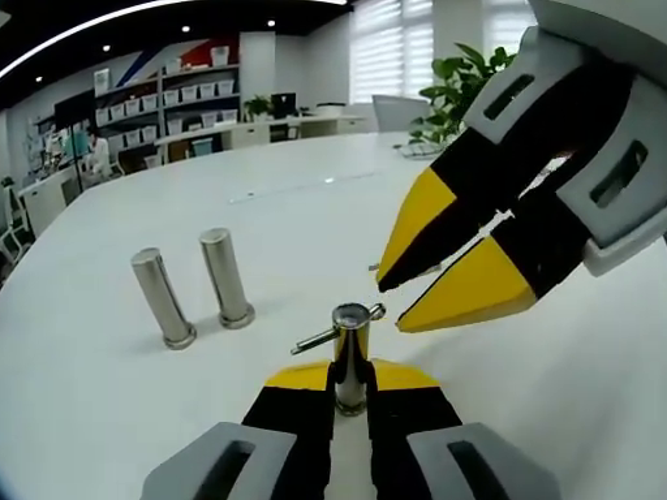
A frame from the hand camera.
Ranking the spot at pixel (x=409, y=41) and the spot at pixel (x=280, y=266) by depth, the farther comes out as the spot at pixel (x=409, y=41).
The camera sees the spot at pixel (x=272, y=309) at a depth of nineteen centimetres.
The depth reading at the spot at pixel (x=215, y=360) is fifteen centimetres.
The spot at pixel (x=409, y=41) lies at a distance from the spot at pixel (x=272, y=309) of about three hundred sixty-one centimetres.
